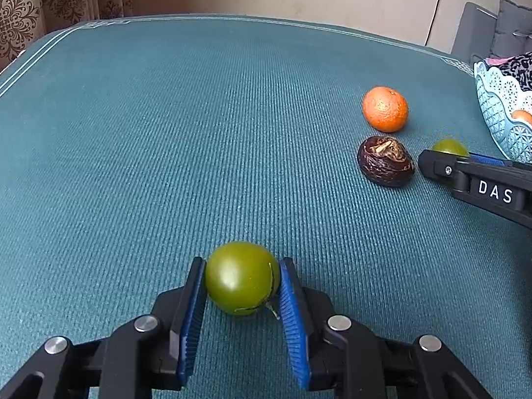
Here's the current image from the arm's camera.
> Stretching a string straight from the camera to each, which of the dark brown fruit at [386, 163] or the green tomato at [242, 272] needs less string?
the green tomato
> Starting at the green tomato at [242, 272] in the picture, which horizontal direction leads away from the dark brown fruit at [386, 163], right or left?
left
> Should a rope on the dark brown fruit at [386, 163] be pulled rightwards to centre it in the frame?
no
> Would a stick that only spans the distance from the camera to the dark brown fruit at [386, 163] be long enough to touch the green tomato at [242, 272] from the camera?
yes
